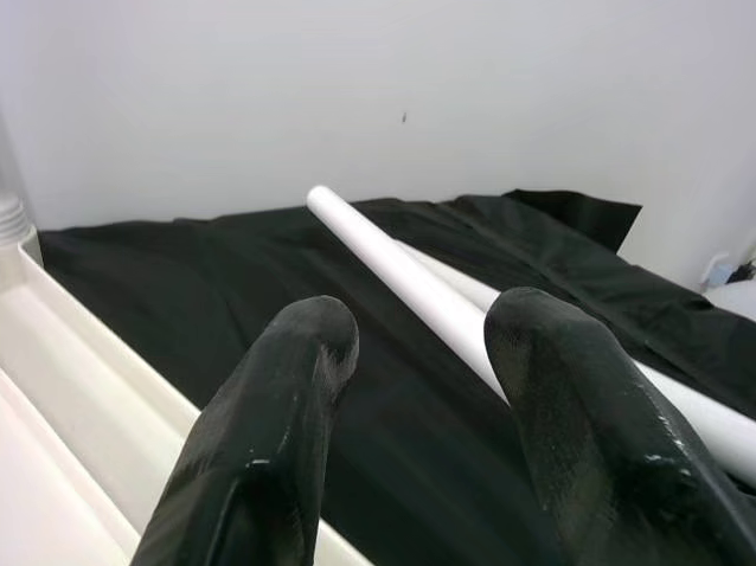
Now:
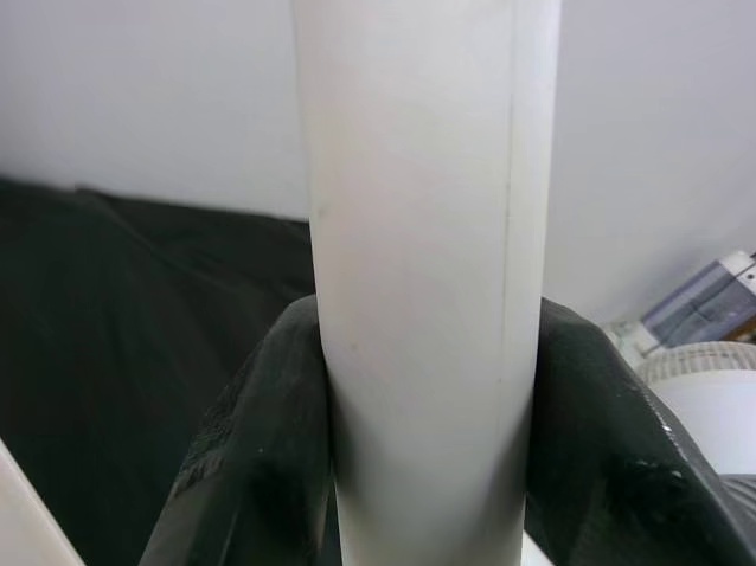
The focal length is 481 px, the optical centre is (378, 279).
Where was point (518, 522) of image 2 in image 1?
on the gripper
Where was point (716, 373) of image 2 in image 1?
out of view
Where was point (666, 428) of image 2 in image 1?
on the gripper
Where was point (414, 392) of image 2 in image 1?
out of view
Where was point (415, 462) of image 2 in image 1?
out of view
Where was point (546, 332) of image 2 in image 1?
on the gripper
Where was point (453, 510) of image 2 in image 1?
out of view
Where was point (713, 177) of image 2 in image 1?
out of view
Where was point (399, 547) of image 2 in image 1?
out of view
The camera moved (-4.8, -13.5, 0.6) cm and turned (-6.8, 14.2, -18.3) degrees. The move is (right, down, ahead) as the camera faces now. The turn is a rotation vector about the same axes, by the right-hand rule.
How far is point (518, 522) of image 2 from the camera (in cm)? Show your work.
Same point in image 1: it moves with the camera, so can't triangulate
Estimated depth ≈ 7.7 cm
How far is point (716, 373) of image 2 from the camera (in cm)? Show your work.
Same point in image 1: out of view, so can't triangulate
Estimated depth ≈ 49.1 cm
